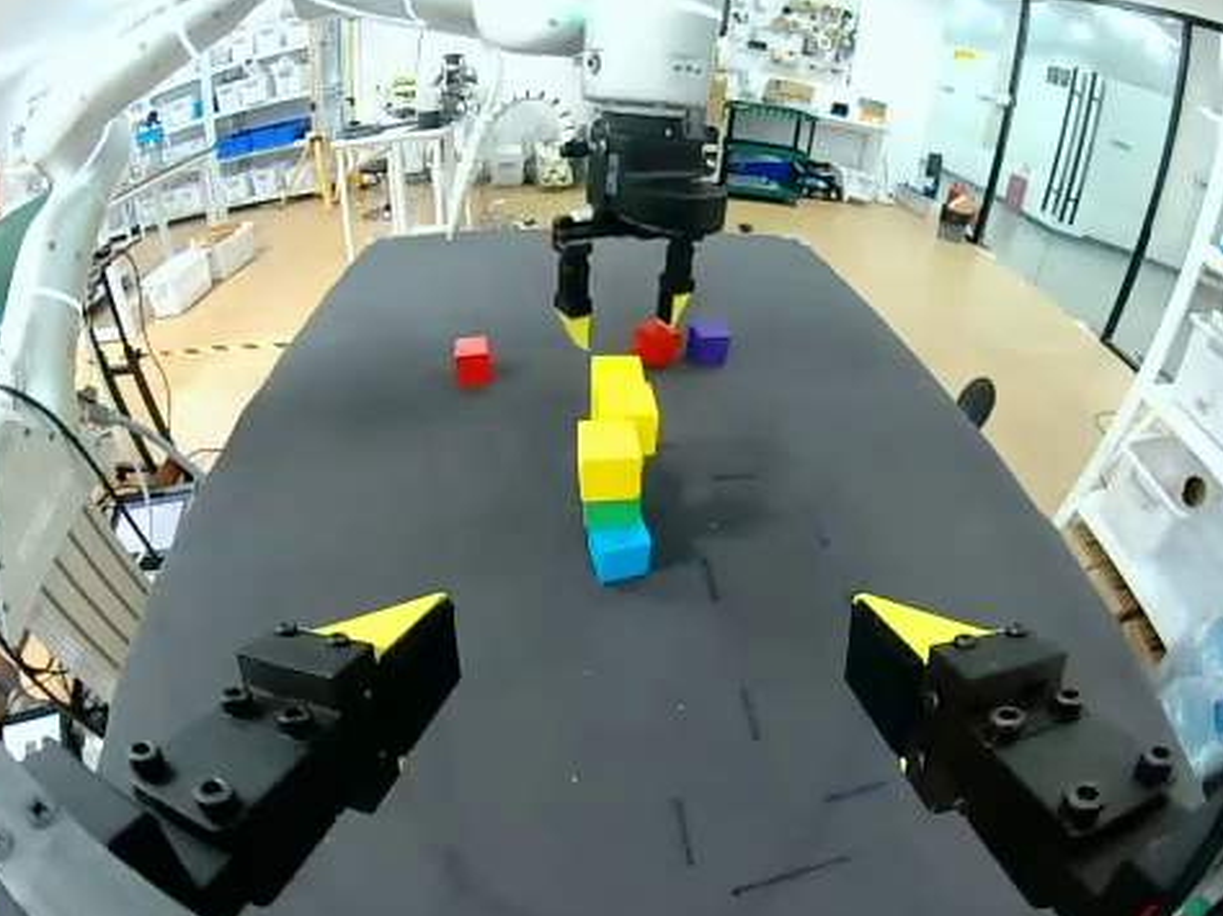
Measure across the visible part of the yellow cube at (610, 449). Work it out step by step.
Actual size ≈ 4.0 cm
Edge pixels: (610, 421), (610, 499)
Apparent size = 499 - 421 = 78 px
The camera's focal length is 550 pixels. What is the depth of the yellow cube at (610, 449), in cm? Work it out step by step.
Distance = focal length × actual size / apparent size = 550 × 4.0 / 78 = 28.2 cm
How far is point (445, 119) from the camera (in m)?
1.921
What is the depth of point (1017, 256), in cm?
353.3
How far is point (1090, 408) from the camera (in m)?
2.019
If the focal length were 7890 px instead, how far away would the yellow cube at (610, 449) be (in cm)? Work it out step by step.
Distance = focal length × actual size / apparent size = 7890 × 4.0 / 78 = 404.6 cm
